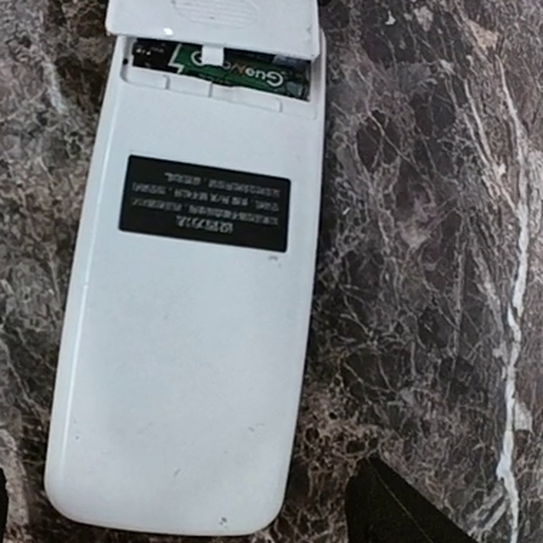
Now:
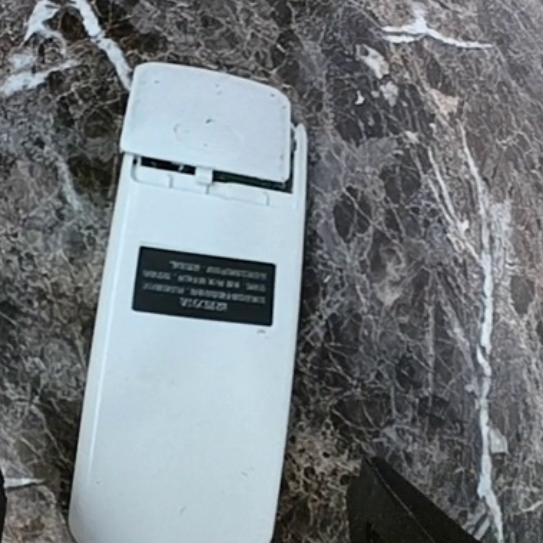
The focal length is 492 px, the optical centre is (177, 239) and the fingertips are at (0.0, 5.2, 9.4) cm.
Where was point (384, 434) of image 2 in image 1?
[400, 397]
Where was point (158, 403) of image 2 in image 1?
[148, 342]
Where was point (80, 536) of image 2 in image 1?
[57, 499]
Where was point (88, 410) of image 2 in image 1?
[66, 349]
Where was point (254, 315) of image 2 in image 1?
[264, 239]
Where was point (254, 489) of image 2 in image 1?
[262, 448]
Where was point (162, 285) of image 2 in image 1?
[155, 201]
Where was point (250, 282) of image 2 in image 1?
[260, 200]
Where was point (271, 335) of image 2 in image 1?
[285, 263]
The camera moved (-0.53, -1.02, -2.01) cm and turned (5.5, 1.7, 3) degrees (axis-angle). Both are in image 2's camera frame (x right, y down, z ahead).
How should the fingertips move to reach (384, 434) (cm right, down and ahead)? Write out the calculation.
Same point in image 1: (400, 397)
Lens distortion: too large to triangulate
Depth ≈ 14.0 cm
Right of the camera ≈ 6.7 cm
Down from the camera ≈ 6.3 cm
From the fingertips = (right, down, depth) - fingertips = (6.7, 6.3, 14.0) - (0.0, 5.2, 9.4) = (6.7, 1.1, 4.6) cm
Would closing now pinch that exact spot? no
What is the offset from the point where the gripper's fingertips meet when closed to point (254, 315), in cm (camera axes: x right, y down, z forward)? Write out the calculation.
Same point in image 1: (264, 239)
Lens distortion: small
Without the rotation = (264, 239) rotated by (-5.5, -1.7, -3) degrees = (250, 282)
Disparity in y = 282 - 315 = -33 px
Pixels from centre = 282 - 239 = 43 px
Depth = (focal length × move down - pixels from centre × move ahead) / disparity = (492 × (-1.02) - 43 × (-2.01)) / (-33) = (-501.84 - (-86.43)) / (-33) = -415.41 / (-33) = 12.6 cm
Right of the camera = (x - centre x) × depth / focal length = (254 - 177) × 12.6 / 492 = 2.0 cm
Down from the camera = (y - centre y) × depth / focal length = (315 - 239) × 12.6 / 492 = 1.9 cm
From the fingertips = (right, down, depth) - fingertips = (2.0, 1.9, 12.6) - (0.0, 5.2, 9.4) = (2.0, -3.3, 3.2) cm
Would closing now pinch that exact spot? no
